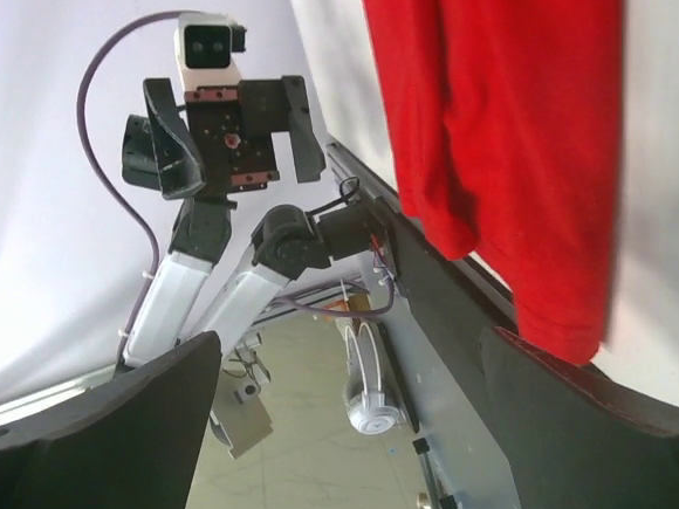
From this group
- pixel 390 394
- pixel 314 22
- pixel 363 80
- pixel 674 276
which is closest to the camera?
pixel 674 276

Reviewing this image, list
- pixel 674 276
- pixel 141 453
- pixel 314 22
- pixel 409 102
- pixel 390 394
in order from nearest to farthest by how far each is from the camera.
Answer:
1. pixel 141 453
2. pixel 674 276
3. pixel 409 102
4. pixel 314 22
5. pixel 390 394

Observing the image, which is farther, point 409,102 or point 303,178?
point 303,178

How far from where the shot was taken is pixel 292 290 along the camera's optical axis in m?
0.942

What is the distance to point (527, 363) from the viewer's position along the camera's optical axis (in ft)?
0.350

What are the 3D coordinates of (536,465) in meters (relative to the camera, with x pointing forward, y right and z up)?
(0.104, 0.046, -0.049)

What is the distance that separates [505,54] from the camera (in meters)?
0.146

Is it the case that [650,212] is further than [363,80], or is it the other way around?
[363,80]

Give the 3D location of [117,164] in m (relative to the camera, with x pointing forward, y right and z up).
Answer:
(0.791, -0.381, 0.155)

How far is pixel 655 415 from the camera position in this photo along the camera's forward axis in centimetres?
7.1

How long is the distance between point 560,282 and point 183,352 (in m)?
0.129

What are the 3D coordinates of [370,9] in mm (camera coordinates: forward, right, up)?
(279, 19, 150)

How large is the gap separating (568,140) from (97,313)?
36.60 inches

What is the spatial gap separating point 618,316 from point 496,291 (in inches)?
4.71

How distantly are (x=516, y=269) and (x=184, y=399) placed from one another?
13.5 cm

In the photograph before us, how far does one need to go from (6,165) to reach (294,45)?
51.2 cm

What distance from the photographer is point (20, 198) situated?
773 mm

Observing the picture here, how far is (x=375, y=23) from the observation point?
281mm

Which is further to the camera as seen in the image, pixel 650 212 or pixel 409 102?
pixel 409 102

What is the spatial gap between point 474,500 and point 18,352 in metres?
0.849

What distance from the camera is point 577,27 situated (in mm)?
123

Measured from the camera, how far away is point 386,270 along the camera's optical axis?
588 millimetres

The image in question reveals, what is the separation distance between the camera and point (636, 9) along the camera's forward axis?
0.366 feet
